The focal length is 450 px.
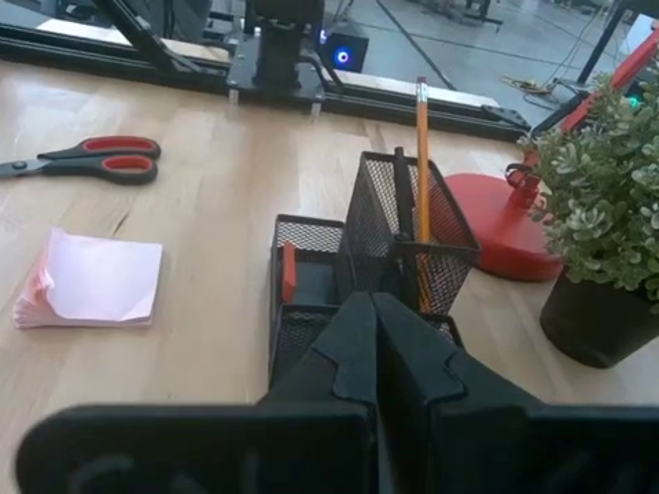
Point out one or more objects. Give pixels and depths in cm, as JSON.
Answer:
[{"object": "upright orange pencil", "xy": [422, 180], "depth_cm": 29.6}, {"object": "tall cup", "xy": [374, 227], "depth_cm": 27.2}]

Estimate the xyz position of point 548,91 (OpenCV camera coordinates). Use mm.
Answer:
(1779, -1267, 3558)

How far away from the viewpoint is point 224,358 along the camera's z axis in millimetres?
272

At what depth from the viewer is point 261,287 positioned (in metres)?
0.33

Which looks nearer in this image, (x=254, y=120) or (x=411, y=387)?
(x=411, y=387)

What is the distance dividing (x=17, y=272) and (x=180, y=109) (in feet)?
0.98

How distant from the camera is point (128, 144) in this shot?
16.56 inches

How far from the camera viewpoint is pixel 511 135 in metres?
0.65

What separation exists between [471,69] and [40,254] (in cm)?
382.6

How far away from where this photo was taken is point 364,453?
0.111 feet

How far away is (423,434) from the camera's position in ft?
0.22

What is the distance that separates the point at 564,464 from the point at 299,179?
433mm

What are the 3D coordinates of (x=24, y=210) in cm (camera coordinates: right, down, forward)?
(-23.4, -2.8, 33.7)

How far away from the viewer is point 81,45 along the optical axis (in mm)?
560

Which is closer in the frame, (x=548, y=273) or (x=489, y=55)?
(x=548, y=273)

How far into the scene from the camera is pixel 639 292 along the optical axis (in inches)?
10.75

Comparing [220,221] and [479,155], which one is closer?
[220,221]

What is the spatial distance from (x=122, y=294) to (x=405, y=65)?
3.37m
